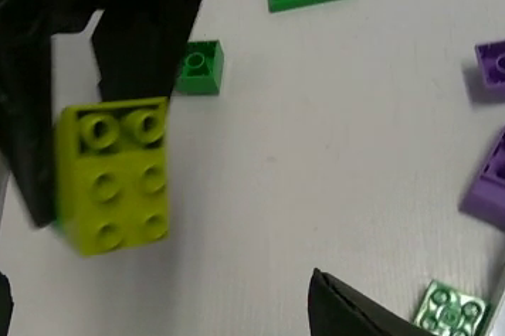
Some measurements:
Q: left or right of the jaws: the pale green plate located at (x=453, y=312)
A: right
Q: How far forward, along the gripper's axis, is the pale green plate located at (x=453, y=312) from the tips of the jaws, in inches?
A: 2.7
